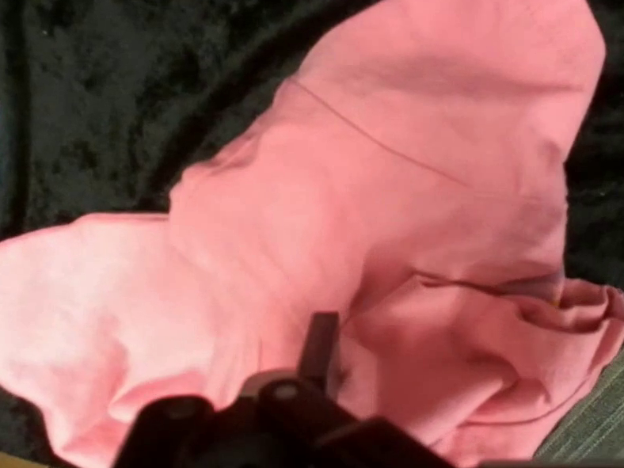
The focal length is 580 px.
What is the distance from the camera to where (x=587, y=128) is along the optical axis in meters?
0.187

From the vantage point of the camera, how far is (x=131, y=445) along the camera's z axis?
10.1cm

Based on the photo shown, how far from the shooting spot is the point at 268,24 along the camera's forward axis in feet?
0.614

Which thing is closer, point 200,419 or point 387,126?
point 200,419

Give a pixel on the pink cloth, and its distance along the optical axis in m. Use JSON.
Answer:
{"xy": [401, 184], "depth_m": 0.169}

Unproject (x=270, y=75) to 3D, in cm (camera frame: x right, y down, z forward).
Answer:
(-1.3, -5.1, 19.3)

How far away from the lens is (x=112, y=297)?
227 mm

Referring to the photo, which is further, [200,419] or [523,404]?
[523,404]

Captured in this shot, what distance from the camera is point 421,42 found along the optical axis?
16.9 cm

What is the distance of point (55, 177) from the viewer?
0.708 feet

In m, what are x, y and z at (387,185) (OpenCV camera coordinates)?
(0.022, -0.014, 0.170)

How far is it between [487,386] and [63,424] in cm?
16.7

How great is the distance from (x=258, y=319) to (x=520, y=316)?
0.083m

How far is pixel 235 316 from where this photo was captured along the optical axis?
0.641 feet

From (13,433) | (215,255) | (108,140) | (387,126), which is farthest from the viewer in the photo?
(13,433)

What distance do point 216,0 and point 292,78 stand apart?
3.8 cm

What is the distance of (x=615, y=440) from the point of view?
1299mm
